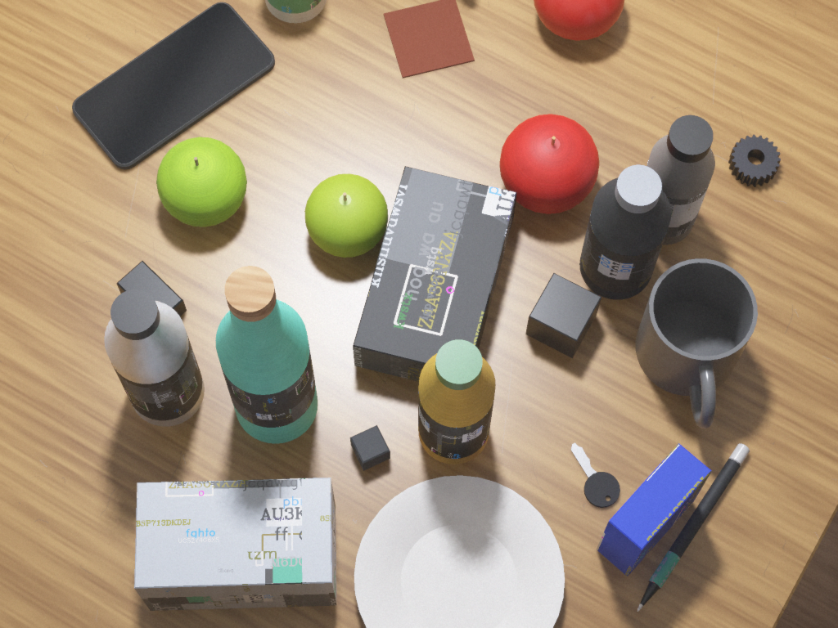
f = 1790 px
Prompt: The box at [653, 509] — depth, in metres? Reply in plain English.
Response: The camera is separated from the box at [653, 509] by 1.18 meters.

Prompt: how far between point [714, 307] and the box at [653, 509]
Give it in metres. Reply in plain English.
Response: The direct distance between point [714, 307] and the box at [653, 509] works out to 0.20 meters.

Prompt: Let me check the distance from point [74, 613] to the cube at [370, 447]. Give it in metres. Reply in plain English.
Response: In the real scene, point [74, 613] and the cube at [370, 447] are separated by 0.24 meters, point to point.

Prompt: Please tell me the depth of point [8, 329] as seen from the camera. Give it in metres. Reply in plain English.
Response: The estimated depth of point [8, 329] from the camera is 1.31 meters.

Prompt: Can you estimate how far the bottle at [684, 172] is from point [635, 558], in metres? Reply in plain English.
Response: Straight-line distance, point [635, 558] to the bottle at [684, 172]: 0.27 meters.

